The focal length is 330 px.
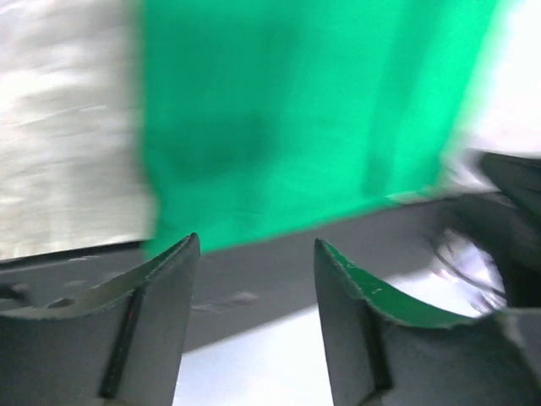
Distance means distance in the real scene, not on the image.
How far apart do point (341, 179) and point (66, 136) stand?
191 millimetres

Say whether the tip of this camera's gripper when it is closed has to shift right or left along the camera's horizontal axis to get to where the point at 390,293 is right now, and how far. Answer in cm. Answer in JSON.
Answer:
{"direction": "right", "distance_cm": 3.8}

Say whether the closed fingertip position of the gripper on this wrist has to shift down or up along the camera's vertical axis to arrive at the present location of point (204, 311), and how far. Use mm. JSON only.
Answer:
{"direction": "down", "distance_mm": 67}

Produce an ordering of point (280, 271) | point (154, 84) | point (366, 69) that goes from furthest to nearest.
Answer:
point (280, 271) → point (366, 69) → point (154, 84)

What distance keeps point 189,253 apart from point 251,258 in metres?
0.134

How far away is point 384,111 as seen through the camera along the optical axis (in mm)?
249

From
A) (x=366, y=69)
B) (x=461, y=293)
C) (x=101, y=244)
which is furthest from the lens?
(x=461, y=293)

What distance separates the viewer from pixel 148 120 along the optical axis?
0.167m

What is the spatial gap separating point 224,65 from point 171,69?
1.10 inches

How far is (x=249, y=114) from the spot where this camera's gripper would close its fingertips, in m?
0.084

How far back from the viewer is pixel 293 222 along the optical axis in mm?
264

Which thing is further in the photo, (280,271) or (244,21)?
(280,271)

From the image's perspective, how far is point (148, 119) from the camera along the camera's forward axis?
0.549ft

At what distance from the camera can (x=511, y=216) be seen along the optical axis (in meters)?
0.287

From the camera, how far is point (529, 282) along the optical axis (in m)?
0.257

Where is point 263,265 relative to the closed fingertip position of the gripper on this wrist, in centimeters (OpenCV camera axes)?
(0.1, 3.1, 12.2)

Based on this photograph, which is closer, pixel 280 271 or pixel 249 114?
pixel 249 114

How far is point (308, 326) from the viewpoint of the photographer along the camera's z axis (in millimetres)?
372

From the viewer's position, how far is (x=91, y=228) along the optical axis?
18.4 centimetres

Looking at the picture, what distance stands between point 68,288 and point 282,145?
0.519 ft

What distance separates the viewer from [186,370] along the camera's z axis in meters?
0.301

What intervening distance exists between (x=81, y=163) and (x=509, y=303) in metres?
0.311

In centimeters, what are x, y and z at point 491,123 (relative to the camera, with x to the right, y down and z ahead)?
(23.5, -8.6, 34.6)

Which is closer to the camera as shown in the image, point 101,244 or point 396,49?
point 101,244

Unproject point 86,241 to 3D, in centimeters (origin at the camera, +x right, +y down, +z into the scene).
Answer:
(-10.3, 2.1, 18.6)

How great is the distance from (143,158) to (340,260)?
120 mm

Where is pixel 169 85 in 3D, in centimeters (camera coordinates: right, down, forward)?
(-4.9, -5.9, 16.3)
